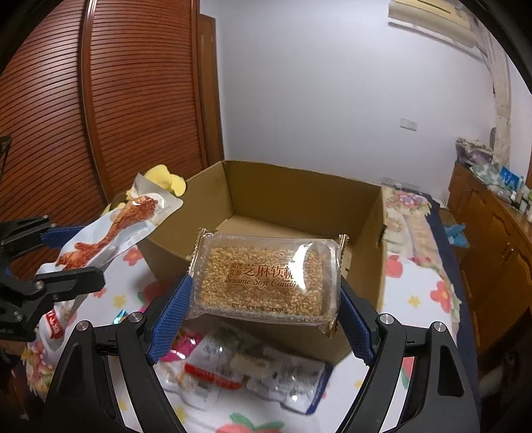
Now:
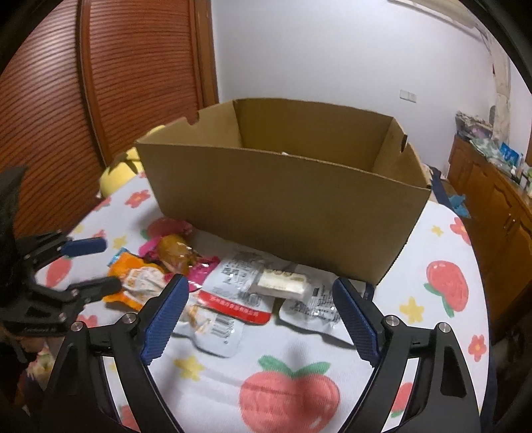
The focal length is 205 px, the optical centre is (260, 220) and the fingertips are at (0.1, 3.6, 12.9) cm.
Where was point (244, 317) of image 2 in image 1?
[220, 383]
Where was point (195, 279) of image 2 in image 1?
[182, 351]
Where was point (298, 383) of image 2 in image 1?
out of view
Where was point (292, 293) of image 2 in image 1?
[255, 375]
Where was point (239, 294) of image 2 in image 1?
[216, 368]
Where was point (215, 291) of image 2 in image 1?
[197, 365]
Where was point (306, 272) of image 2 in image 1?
[271, 354]
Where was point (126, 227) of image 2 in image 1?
[125, 286]
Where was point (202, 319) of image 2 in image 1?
[187, 383]
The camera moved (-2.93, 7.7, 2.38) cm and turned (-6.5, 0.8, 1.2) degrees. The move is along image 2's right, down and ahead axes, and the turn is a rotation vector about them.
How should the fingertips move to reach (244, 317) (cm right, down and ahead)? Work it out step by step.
Match in image 1: (220, 383)
Lens distortion: too large to triangulate
Depth ≈ 16.4 cm
Right of the camera ≈ -1.4 cm
Down from the camera ≈ 8.5 cm
From the fingertips = (right, down, depth) − fingertips = (-1.4, 8.5, 16.4) − (0.1, 3.6, 12.9) = (-1.5, 4.9, 3.5) cm
If I closed now, would that point be between the fingertips? no
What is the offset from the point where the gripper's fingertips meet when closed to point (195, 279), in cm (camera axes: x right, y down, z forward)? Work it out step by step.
Match in image 1: (182, 351)
Lens distortion: too large to triangulate
Depth ≈ 18.5 cm
Right of the camera ≈ -6.3 cm
Down from the camera ≈ 5.7 cm
From the fingertips = (right, down, depth) − fingertips = (-6.3, 5.7, 18.5) − (0.1, 3.6, 12.9) = (-6.4, 2.1, 5.6) cm
If I closed now, would that point be between the fingertips? no
